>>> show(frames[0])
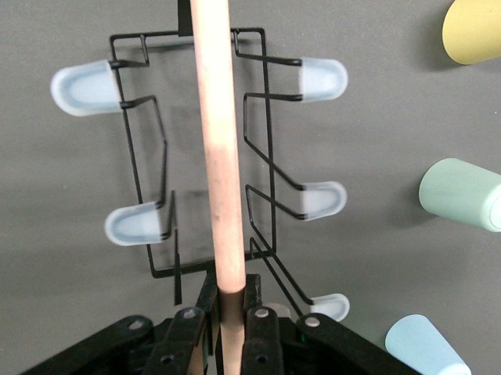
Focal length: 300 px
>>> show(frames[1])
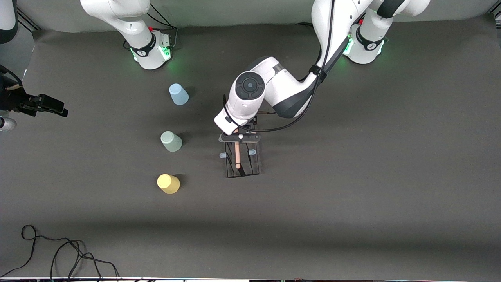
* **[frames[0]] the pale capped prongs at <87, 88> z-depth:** 0.117 metres.
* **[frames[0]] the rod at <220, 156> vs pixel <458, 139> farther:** Pixel <458, 139>.
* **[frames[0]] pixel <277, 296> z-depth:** 0.376 metres.
